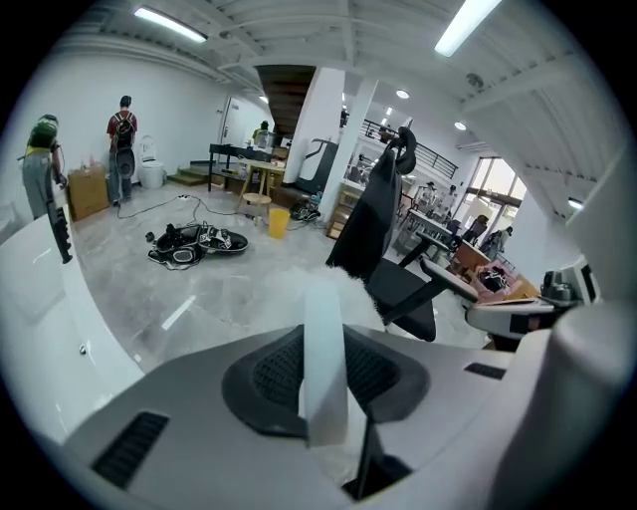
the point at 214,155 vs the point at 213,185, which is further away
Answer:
the point at 214,155
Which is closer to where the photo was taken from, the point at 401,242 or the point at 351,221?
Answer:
the point at 351,221
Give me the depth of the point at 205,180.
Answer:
approx. 2.24 metres
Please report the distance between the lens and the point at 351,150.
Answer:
approx. 1.82 metres
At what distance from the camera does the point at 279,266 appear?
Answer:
approx. 1.27 metres
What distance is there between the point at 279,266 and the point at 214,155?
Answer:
approx. 3.48 metres
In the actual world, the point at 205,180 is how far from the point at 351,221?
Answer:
approx. 3.03 metres
